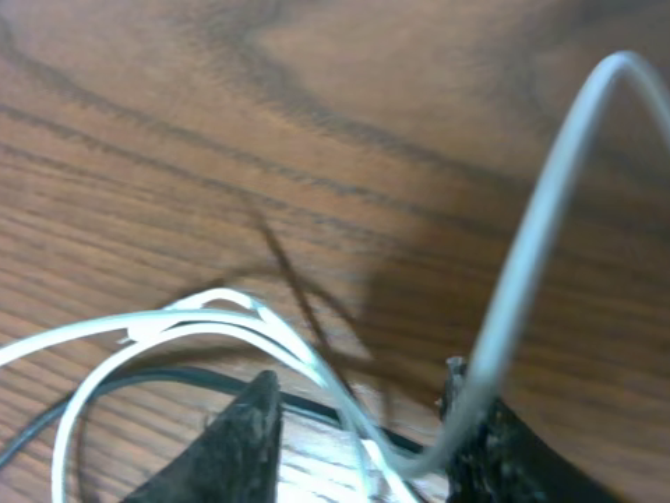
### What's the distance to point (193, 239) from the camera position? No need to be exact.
15 cm

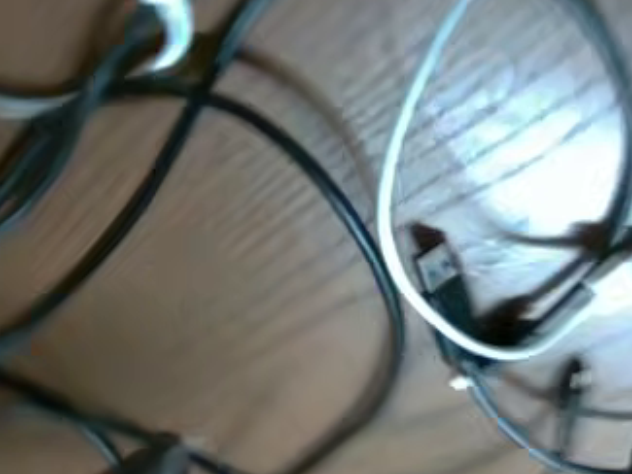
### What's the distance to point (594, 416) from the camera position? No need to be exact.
23 cm

